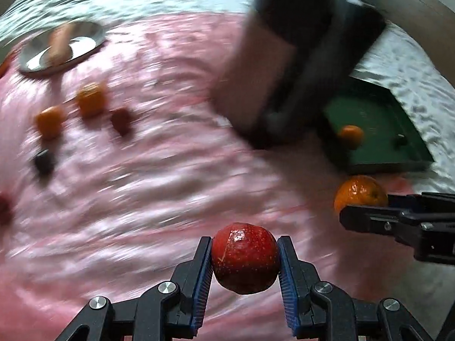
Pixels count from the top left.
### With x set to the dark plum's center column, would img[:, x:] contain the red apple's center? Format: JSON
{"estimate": "yes"}

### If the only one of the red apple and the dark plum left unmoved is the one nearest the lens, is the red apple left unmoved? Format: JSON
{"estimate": "yes"}

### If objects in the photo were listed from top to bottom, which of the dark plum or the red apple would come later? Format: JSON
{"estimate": "the red apple"}

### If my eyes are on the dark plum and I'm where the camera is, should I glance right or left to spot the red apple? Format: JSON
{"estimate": "right"}

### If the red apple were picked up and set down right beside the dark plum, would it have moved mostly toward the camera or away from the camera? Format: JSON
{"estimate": "away from the camera"}

